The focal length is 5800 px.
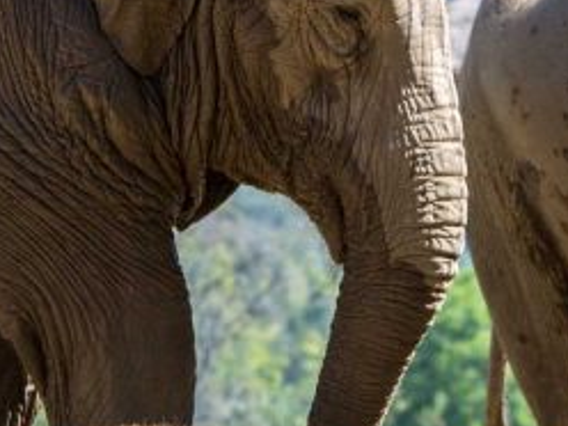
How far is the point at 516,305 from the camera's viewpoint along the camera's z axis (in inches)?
821

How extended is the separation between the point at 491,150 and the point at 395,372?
553cm

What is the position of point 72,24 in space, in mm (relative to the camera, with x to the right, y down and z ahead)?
(-554, -494, 15181)

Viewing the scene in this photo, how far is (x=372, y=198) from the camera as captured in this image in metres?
15.1

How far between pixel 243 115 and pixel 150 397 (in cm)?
119

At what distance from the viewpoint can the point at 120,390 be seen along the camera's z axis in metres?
14.5

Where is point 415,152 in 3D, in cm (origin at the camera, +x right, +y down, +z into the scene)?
(34, -16, 1504)

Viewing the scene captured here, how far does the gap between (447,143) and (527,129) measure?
14.8 ft

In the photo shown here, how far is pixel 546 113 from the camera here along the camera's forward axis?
63.9 feet

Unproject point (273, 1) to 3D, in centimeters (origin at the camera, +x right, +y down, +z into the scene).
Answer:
(-3, -56, 1528)

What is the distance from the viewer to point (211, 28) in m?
15.6

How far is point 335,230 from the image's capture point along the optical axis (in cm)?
1543

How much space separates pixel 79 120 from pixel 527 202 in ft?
17.1

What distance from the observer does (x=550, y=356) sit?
808 inches

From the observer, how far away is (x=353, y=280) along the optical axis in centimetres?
1509

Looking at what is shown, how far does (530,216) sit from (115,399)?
5786mm

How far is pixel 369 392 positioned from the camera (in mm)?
14879

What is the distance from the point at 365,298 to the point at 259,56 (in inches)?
32.1
